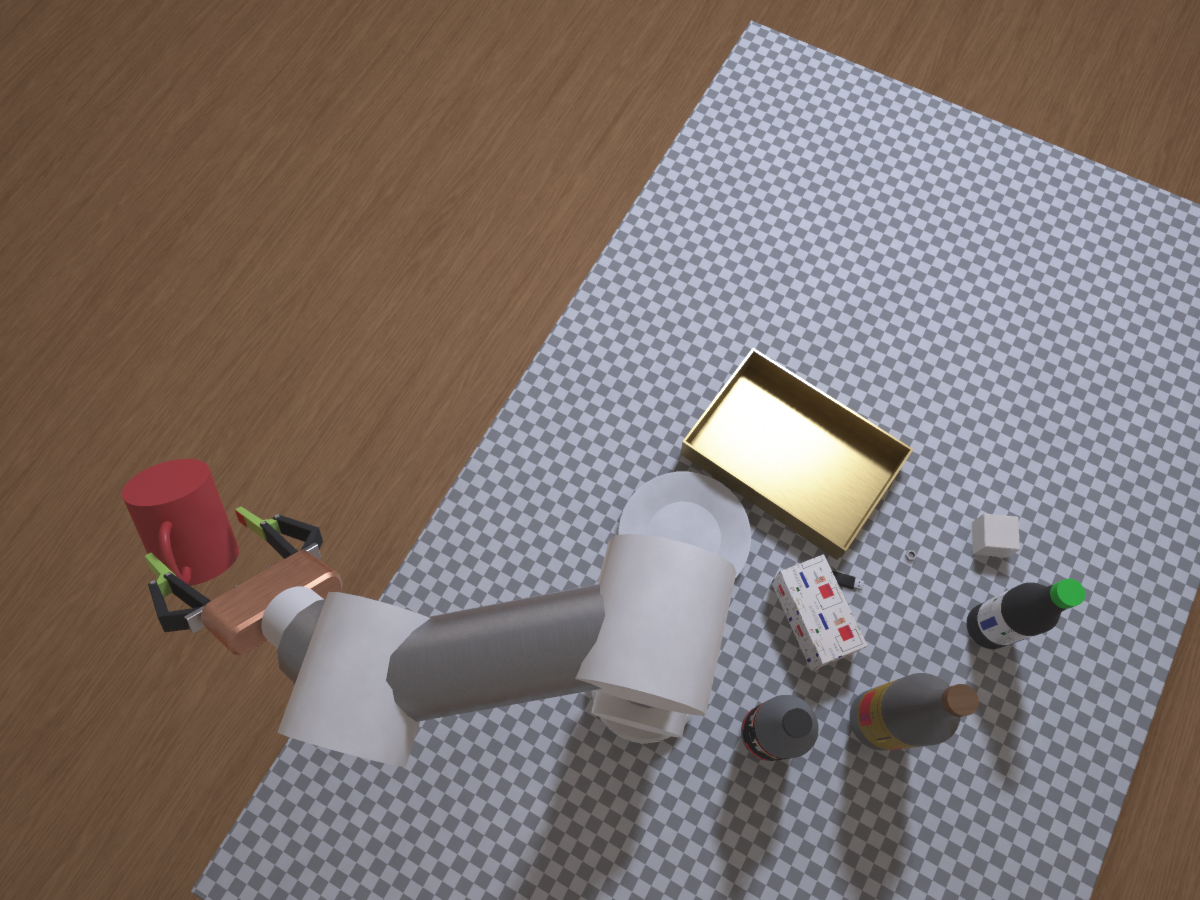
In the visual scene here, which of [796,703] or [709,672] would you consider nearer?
[709,672]

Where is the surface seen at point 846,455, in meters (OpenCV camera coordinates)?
(0.347, 0.008, 1.286)

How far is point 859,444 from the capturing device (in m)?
1.291

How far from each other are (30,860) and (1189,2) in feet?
11.808

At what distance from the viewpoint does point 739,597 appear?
4.014 feet

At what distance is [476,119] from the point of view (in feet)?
8.166

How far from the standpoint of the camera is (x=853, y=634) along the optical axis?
1.133m

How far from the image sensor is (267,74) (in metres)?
2.554

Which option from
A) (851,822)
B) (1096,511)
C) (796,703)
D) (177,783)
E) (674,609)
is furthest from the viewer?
(177,783)

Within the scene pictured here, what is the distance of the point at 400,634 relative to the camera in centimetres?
70.7

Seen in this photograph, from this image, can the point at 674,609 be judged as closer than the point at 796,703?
Yes

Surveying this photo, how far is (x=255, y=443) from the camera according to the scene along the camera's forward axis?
2.179 metres

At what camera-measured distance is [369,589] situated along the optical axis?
205.4 cm

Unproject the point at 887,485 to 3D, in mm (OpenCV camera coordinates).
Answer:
(383, 47, 1218)

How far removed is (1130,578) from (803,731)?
571 millimetres

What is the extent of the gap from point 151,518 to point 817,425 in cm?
85.8

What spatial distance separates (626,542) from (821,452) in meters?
0.662
